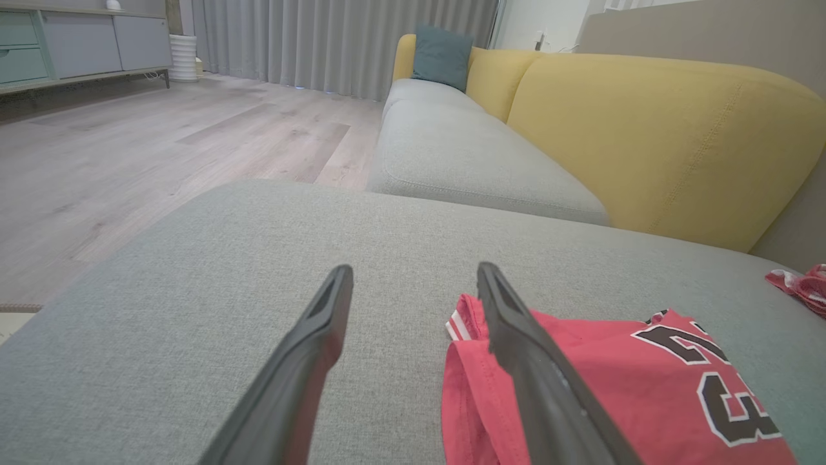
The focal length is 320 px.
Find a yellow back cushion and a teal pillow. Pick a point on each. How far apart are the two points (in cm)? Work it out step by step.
Yellow back cushion: at (689, 137), depth ≈ 60.6 cm
Teal pillow: at (443, 47), depth ≈ 247.2 cm
Difference across the image ≈ 139.7 cm
Depth difference = 247.2 - 60.6 = 186.6 cm
Total distance = √(difference across the image² + depth difference²) = √(139.7² + 186.6²) = 233.1 cm
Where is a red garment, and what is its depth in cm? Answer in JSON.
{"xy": [658, 373], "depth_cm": 18.9}
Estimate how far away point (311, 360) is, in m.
0.070
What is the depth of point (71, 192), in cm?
98.9
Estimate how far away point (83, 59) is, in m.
1.668
